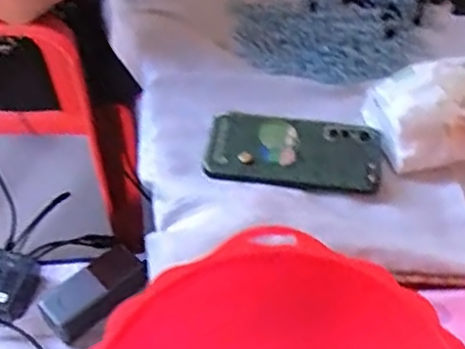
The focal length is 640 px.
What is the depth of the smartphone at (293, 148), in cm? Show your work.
Edges: (207, 142), (382, 164)
True span parallel to the image plane ~ 16.4 cm
Span in pixels = sqrt((382 - 207)**2 + (164 - 142)**2) = 176 px
Distance = focal length * true span / span in pixels = 640 * 16.4 / 176 = 59.6 cm
